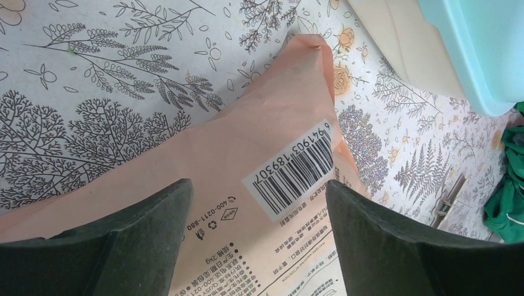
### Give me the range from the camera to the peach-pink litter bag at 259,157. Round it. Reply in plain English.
0.16m or so.

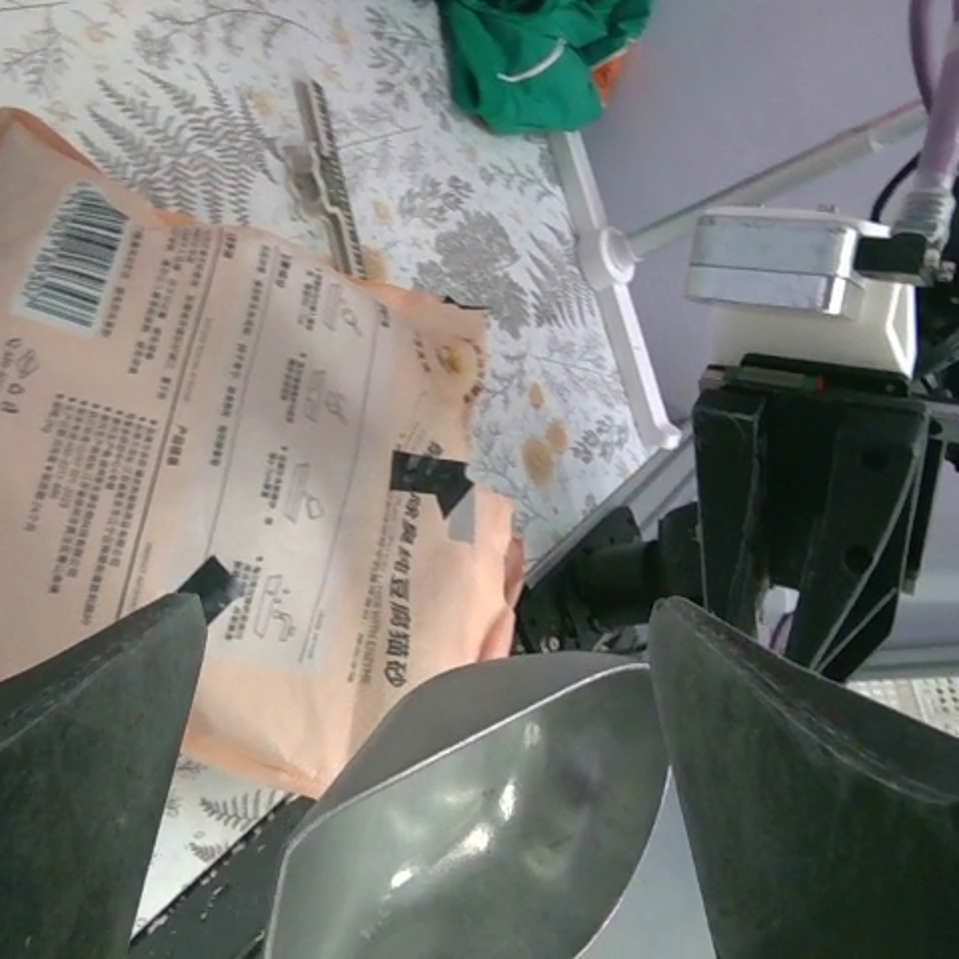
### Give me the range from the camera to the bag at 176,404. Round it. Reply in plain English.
0.34m or so.

